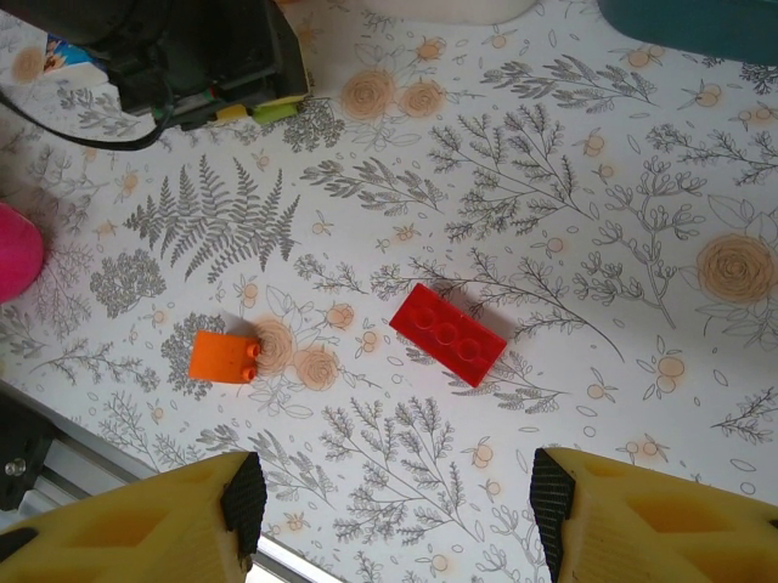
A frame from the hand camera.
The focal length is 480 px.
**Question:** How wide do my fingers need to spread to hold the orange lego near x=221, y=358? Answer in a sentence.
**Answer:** To grasp the orange lego near x=221, y=358, the gripper must open about 43 millimeters.

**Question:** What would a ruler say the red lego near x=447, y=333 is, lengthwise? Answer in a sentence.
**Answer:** The longest measurement of the red lego near x=447, y=333 is around 64 millimeters.

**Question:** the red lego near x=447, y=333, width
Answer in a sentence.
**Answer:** Side to side, the width of the red lego near x=447, y=333 is about 32 millimeters.

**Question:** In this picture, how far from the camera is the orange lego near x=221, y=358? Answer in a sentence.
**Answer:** In camera coordinates, the orange lego near x=221, y=358 has a depth of 312 millimeters.

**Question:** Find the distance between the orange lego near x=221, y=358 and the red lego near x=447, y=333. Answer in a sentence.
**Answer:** In the real scene, the orange lego near x=221, y=358 and the red lego near x=447, y=333 are separated by 150 millimeters, point to point.

